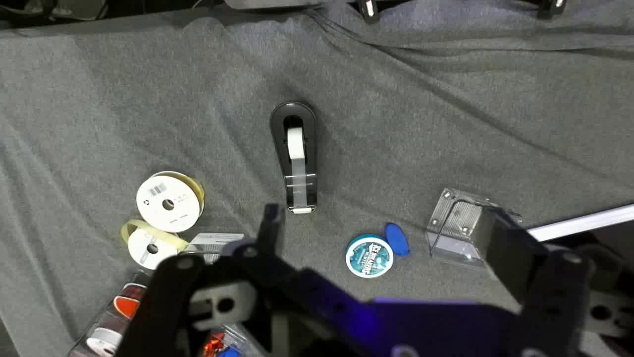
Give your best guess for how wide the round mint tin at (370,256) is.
8.0 centimetres
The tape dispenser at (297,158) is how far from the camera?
51.0 centimetres
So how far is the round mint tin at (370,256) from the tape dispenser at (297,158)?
21.3 centimetres
